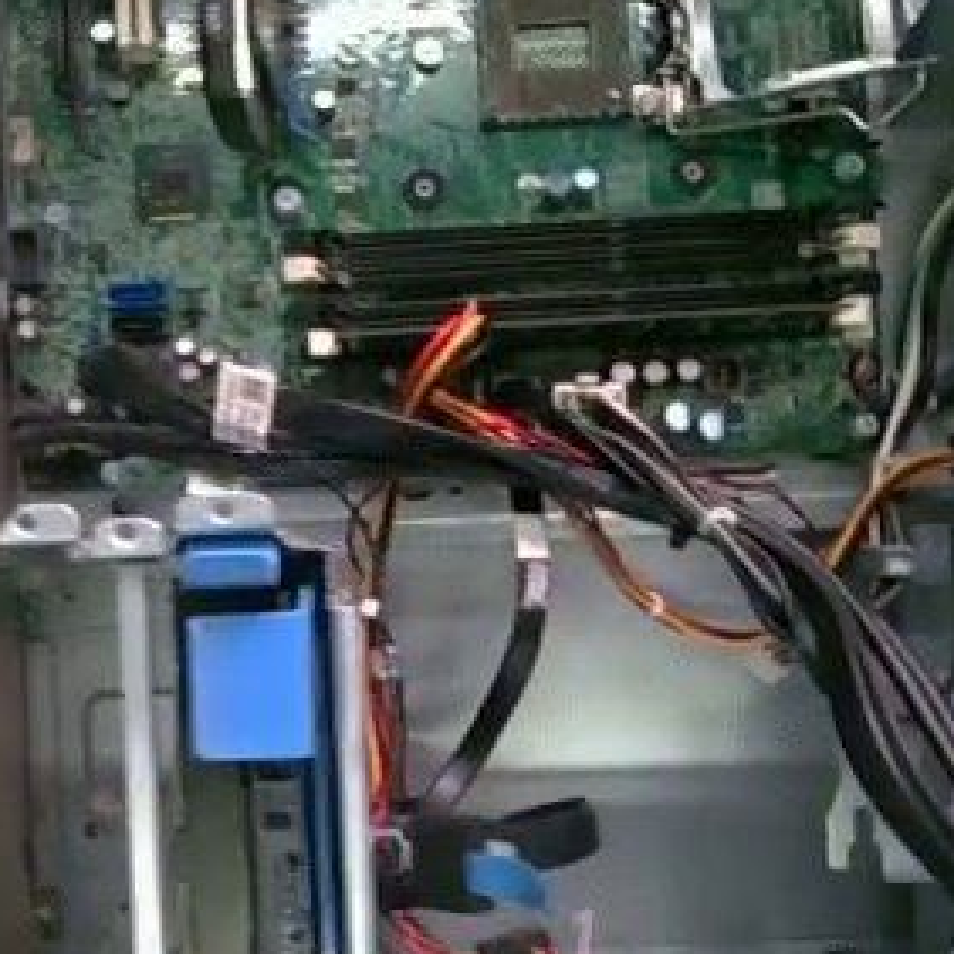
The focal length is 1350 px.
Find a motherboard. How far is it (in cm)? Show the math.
Location: (407, 21)
Endpoints: (5, 87), (860, 87)
Apparent size = 860 − 5 = 855 px
Physical size ≈ 23.8 cm
Depth = focal length × physical size ÷ apparent size = 1350 × 23.8 ÷ 855 = 37.6 cm
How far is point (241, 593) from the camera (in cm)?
24.4
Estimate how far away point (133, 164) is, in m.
0.383
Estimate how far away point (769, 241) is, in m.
0.365
